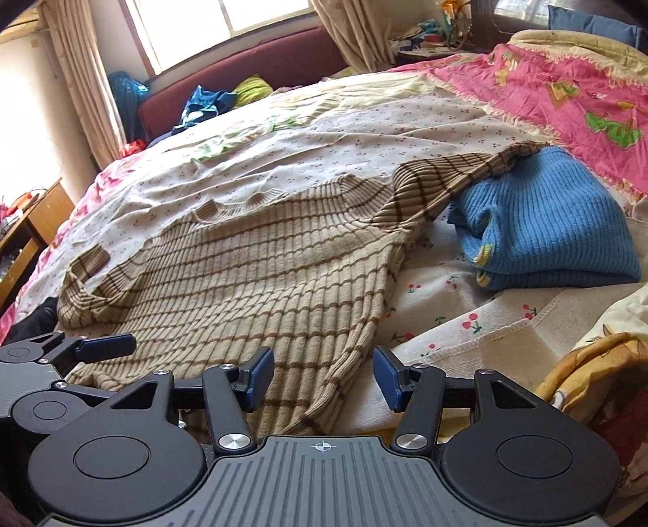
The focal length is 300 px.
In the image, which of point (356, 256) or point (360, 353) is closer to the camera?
point (360, 353)

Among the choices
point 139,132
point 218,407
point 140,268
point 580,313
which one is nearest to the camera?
point 218,407

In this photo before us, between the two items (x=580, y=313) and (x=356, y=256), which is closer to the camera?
(x=580, y=313)

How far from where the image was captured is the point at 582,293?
166 mm

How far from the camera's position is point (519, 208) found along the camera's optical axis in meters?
0.24

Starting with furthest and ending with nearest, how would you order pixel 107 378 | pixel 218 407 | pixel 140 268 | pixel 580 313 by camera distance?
1. pixel 140 268
2. pixel 107 378
3. pixel 580 313
4. pixel 218 407

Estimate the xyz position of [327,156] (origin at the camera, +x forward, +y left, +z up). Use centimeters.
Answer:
(51.4, -0.4, 22.4)

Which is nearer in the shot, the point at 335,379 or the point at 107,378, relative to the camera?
the point at 335,379

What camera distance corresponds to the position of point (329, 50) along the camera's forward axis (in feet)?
5.52

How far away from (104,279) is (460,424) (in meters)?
0.49

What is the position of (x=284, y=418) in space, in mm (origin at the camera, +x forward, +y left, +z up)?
(176, 26, -87)

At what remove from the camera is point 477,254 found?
212 mm

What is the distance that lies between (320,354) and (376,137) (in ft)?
1.43

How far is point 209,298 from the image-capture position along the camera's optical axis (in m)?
0.33

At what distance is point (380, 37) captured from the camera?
1.49 meters

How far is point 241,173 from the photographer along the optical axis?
555 mm

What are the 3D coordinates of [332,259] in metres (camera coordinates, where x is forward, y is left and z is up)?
(0.304, -0.008, 0.021)

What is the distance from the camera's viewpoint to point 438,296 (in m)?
0.22

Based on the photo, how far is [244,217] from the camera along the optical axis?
384 millimetres

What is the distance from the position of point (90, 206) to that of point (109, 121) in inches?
59.92

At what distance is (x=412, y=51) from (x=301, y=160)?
57.77 inches

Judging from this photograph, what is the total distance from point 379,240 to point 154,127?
2.47m

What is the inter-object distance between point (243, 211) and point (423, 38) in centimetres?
188.1
